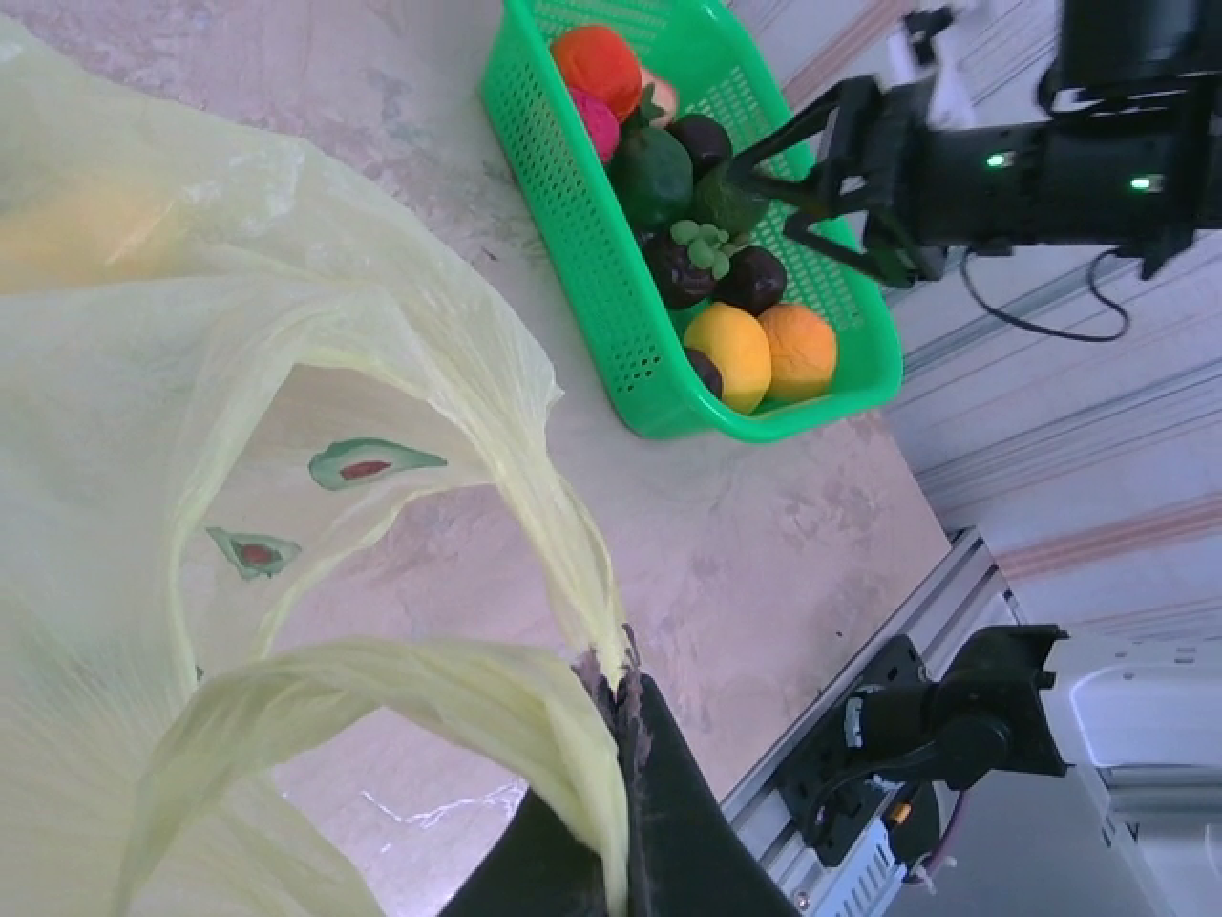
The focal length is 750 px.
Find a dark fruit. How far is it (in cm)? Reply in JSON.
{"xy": [707, 142], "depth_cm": 59.9}
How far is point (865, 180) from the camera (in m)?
0.364
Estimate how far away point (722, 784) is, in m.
0.450
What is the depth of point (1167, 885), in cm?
70.0
